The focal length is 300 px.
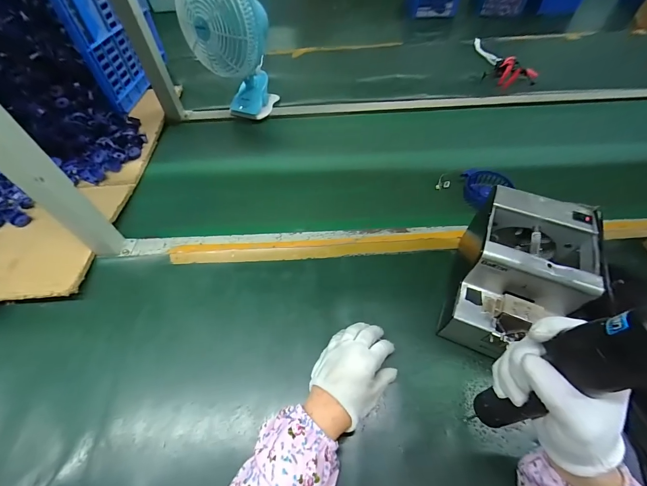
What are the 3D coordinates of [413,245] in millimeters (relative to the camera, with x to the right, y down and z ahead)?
(156, 5, 513)

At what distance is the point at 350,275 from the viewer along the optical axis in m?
0.490

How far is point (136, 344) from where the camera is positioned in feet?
1.458

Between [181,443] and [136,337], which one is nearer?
[181,443]

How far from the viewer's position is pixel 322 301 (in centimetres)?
47.0

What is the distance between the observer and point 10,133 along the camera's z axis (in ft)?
1.169

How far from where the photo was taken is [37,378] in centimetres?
40.7

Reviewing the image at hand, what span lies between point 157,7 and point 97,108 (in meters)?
0.421

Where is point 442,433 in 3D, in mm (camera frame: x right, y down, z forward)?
(147, 235, 365)

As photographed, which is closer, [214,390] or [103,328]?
[214,390]

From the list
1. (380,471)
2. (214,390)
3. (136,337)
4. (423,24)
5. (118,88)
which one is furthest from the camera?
(423,24)

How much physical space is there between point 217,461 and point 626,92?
1002 millimetres

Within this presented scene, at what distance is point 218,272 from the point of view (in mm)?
507

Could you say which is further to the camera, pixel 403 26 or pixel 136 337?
pixel 403 26

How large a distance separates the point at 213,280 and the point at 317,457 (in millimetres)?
306

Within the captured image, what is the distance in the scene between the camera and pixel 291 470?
301 mm

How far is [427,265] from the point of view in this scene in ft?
1.579

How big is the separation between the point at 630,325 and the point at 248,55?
2.278ft

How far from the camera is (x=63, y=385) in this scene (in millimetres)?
403

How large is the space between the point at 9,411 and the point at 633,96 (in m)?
1.195

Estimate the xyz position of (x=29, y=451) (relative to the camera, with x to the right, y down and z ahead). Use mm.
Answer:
(-360, 256, 364)

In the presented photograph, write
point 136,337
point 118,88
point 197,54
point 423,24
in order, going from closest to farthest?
1. point 136,337
2. point 197,54
3. point 118,88
4. point 423,24

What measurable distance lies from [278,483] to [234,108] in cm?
77.4
